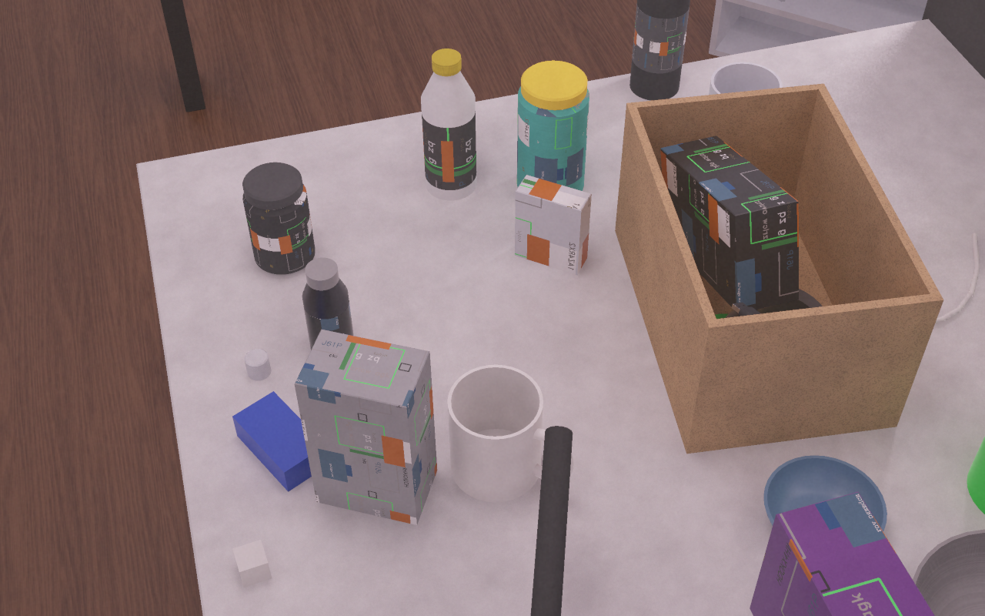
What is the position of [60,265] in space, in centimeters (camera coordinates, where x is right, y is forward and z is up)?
(-90.6, 262.5, 9.0)

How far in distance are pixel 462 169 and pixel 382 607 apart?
51.1 cm

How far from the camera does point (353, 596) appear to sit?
1041 mm

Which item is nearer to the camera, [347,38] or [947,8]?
[947,8]

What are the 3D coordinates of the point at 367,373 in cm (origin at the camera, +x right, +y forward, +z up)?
(-9.9, 99.3, -5.2)

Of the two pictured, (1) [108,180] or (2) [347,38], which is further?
(2) [347,38]

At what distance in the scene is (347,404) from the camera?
98.8cm

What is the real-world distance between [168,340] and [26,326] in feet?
4.62

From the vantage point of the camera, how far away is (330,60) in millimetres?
3118

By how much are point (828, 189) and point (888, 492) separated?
309 mm

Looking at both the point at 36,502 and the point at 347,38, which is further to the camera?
the point at 347,38

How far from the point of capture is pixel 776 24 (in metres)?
3.18

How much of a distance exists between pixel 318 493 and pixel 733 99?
0.55 metres

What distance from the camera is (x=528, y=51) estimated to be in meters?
3.14

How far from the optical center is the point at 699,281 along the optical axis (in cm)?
105.3

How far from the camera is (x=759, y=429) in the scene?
1130 mm

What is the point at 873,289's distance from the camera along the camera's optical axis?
3.796 ft
